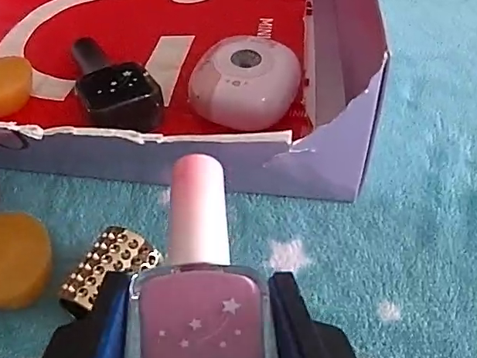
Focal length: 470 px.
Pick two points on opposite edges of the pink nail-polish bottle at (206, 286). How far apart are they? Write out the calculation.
True size: about 3.1 cm
Endpoints: (131, 286), (266, 286)
Size in pixels = 266 - 131 = 135 px
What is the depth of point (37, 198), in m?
0.189
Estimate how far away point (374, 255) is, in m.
0.158
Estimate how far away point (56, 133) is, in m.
0.159
